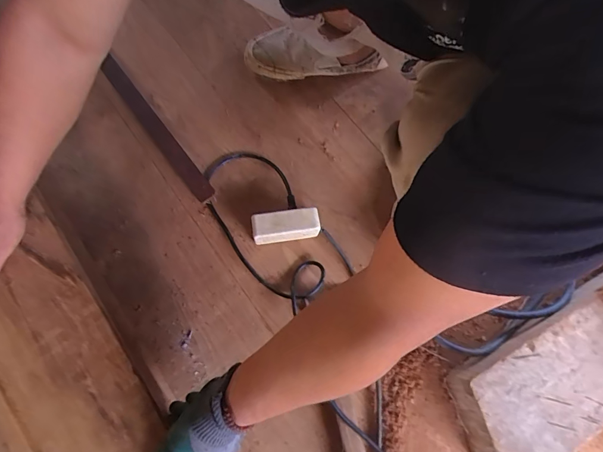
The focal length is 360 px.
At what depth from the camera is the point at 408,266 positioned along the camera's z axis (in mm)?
231

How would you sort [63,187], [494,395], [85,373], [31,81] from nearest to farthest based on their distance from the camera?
[31,81] < [85,373] < [494,395] < [63,187]

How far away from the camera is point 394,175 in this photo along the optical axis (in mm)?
307

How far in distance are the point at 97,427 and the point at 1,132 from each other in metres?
0.366

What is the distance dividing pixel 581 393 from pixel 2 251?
79.6cm

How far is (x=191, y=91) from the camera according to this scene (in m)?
0.678

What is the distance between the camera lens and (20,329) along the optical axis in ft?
1.494

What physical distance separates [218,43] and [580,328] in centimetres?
77.6

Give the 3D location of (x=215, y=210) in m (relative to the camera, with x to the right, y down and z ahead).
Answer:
(-0.148, -0.027, 0.613)

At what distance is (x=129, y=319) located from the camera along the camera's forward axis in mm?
562

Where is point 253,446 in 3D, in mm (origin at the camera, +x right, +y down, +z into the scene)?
(-71, 321, 526)

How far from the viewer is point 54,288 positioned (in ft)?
1.571

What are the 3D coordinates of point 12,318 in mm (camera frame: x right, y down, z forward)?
(-379, 121, 459)

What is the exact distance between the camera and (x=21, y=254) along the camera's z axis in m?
0.486

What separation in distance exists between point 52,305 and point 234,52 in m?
0.543

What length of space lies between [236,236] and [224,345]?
176 mm

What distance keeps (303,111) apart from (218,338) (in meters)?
0.429

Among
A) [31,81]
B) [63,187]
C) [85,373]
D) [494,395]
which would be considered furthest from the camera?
[63,187]

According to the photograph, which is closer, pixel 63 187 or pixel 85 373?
pixel 85 373

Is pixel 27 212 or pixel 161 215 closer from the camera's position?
pixel 27 212

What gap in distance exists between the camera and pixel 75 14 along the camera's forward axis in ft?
1.099

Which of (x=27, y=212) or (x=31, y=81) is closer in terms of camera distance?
(x=31, y=81)

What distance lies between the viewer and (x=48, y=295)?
0.474 metres
